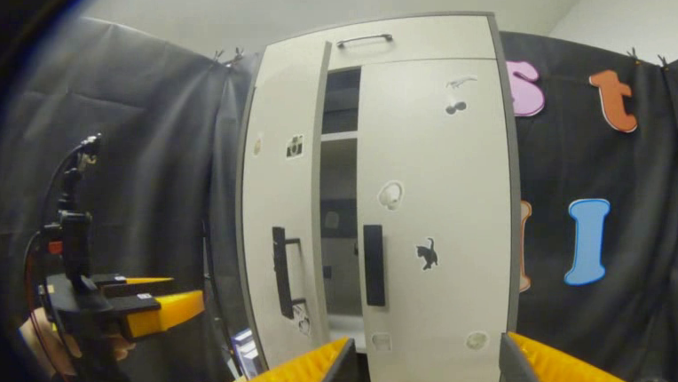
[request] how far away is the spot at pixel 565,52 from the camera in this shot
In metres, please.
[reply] Around 0.640 m.
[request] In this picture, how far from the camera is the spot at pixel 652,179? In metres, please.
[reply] I'd say 0.490 m.
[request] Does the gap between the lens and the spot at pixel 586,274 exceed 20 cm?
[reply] Yes.
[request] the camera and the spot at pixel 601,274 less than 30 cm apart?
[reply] No.
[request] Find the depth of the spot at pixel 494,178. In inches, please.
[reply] 15.5 in from the camera.
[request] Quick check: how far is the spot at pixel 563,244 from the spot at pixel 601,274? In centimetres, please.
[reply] Around 19.8 cm.
